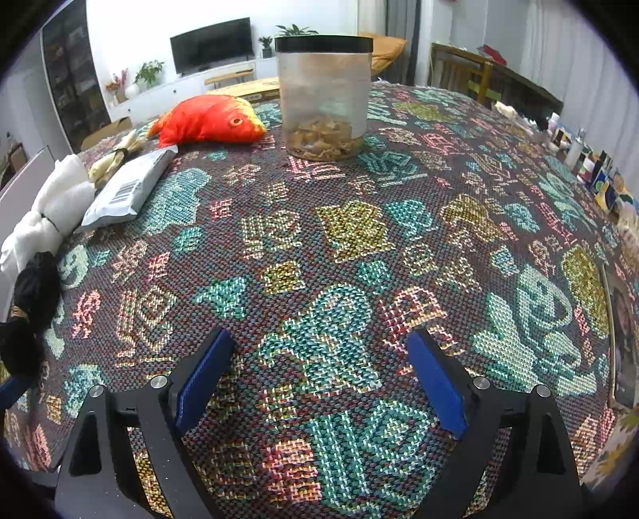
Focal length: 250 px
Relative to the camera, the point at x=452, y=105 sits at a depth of 382mm.
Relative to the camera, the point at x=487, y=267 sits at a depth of 139mm.
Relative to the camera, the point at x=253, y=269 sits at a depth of 144mm.
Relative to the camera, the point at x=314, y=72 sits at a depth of 151mm.
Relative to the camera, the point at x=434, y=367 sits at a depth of 81mm.
